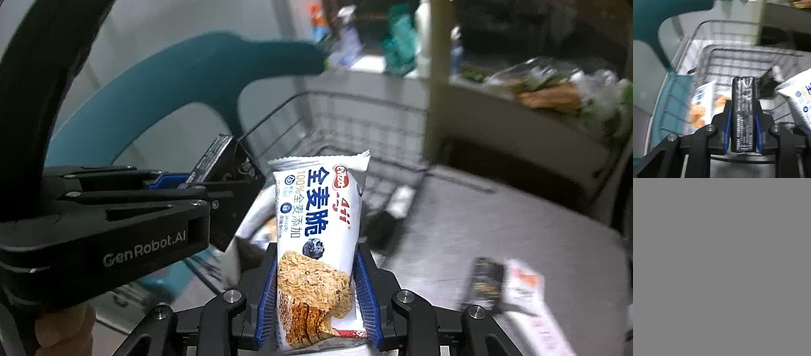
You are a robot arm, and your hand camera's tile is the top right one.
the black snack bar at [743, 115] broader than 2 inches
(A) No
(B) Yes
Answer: (A)
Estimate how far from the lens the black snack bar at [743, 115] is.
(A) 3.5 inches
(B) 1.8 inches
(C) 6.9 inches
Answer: (A)
